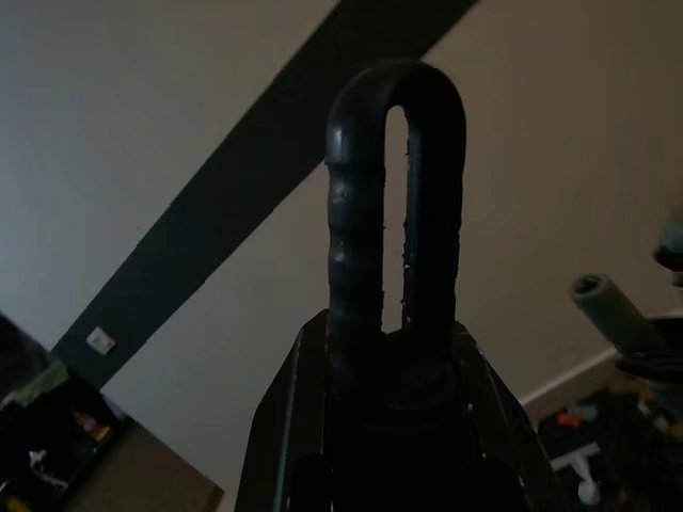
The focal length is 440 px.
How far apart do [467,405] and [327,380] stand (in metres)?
0.023

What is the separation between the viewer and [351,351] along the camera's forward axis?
0.234 feet

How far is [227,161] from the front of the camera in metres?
0.979

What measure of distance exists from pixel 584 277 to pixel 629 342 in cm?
4.3

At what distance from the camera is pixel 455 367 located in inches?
3.01

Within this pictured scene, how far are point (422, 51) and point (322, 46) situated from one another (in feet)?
0.632

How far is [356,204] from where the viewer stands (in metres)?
0.065

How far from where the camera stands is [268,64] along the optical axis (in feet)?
2.873

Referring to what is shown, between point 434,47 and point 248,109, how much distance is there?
397 millimetres

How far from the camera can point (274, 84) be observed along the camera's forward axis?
888mm

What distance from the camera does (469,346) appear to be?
0.262 ft

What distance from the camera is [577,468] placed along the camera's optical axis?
3.313 feet

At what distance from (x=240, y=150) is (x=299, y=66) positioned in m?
0.222

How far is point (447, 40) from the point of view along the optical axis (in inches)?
33.87

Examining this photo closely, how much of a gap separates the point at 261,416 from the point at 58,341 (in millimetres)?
1609

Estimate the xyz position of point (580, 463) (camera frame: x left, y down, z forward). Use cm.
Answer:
(-54.7, 48.6, 101.3)

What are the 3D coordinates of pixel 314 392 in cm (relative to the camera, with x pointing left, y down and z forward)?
(0.5, 2.2, 6.9)

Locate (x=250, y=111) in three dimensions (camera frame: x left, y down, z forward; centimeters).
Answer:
(20.1, -30.4, 91.8)

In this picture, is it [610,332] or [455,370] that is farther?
[610,332]
